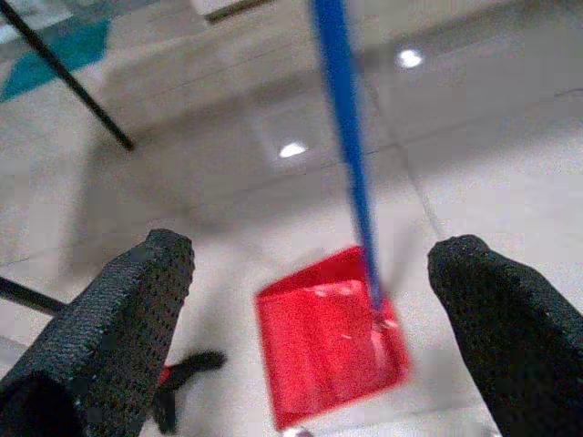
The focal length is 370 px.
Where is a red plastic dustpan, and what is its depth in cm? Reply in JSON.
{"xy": [334, 350], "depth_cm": 66.4}
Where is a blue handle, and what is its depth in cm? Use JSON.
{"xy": [334, 47], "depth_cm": 19.6}
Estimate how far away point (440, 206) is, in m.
0.76
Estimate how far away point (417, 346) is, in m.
0.64
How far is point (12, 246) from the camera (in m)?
1.07
